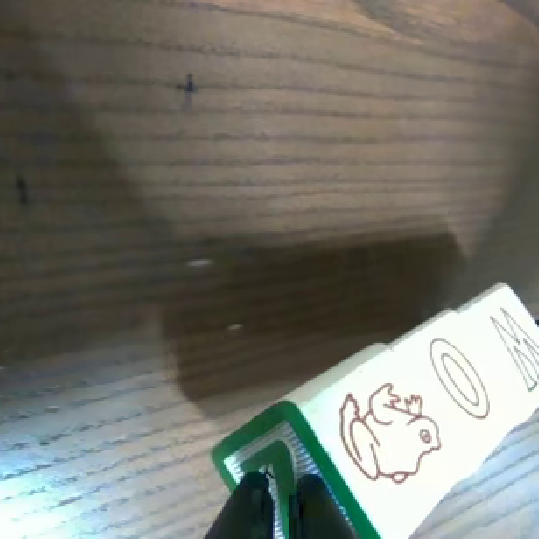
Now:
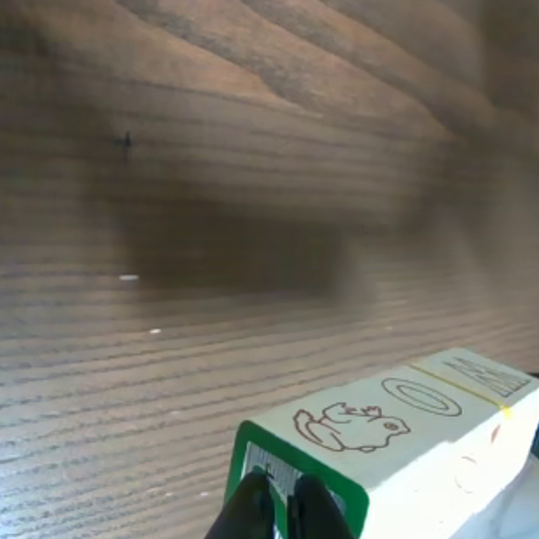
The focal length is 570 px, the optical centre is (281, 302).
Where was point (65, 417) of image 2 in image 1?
[136, 439]
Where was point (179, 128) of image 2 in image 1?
[253, 65]
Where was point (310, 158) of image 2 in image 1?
[407, 97]
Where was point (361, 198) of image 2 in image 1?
[463, 144]
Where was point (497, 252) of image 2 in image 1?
out of view
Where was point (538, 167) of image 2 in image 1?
out of view
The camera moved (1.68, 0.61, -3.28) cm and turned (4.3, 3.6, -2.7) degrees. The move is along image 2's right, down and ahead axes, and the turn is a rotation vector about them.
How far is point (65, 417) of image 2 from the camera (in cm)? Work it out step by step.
Match in image 1: (136, 439)
Lens distortion: small
With the camera's turn undone = (136, 439) rotated by (-4.3, -3.6, 2.7) degrees = (86, 480)
Parallax in y = 480 - 417 = 63 px
Pixels from centre = 480 - 302 = 178 px
Depth = (focal length × move down - pixels from centre × move ahead) / parallax = (570 × 0.61 - 178 × (-3.28)) / 63 = (347.7 - (-583.84)) / 63 = 931.54 / 63 = 14.8 cm
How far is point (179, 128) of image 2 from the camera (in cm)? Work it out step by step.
Match in image 1: (253, 65)
Lens distortion: small
With the camera's turn undone = (253, 65) rotated by (-4.3, -3.6, 2.7) degrees = (228, 111)
Parallax in x = 228 - 179 = 49 px
Pixels from centre = 228 - 281 = -53 px
Depth = (focal length × move right - pixels from centre × move ahead) / parallax = (570 × 1.68 - (-53) × (-3.28)) / 49 = (957.6 - 173.84) / 49 = 783.76 / 49 = 16.0 cm
